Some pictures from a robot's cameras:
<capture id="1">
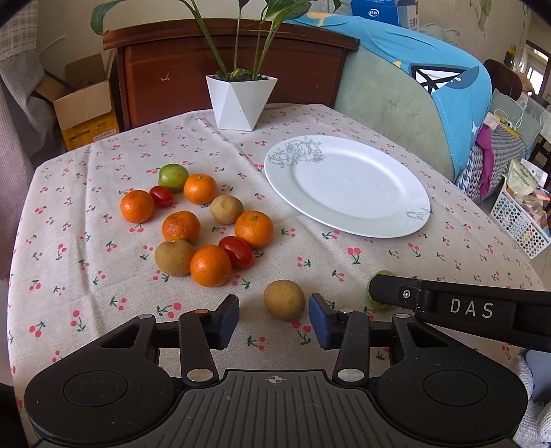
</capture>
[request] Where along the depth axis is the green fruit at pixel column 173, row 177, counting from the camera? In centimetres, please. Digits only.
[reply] 23.4
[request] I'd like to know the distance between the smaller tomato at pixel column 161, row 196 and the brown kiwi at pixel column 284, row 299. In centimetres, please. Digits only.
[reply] 15.5
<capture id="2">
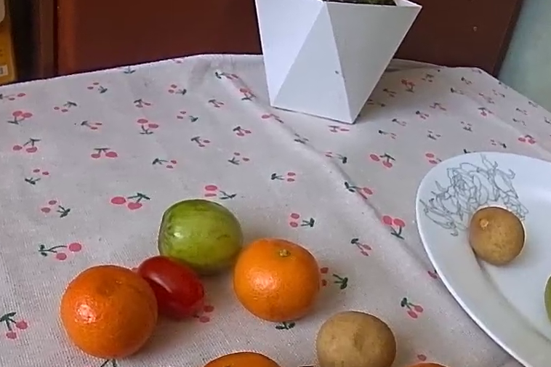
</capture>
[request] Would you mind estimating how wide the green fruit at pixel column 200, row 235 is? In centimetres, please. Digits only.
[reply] 3.2
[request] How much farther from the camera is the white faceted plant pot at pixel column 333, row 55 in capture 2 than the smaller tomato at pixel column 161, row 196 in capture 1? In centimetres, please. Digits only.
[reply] 8.7
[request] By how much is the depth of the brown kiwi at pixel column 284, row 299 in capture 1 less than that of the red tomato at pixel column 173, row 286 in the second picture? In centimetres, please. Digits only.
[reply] 3.2
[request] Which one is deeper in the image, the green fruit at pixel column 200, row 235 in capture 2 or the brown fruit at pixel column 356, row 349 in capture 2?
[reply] green fruit
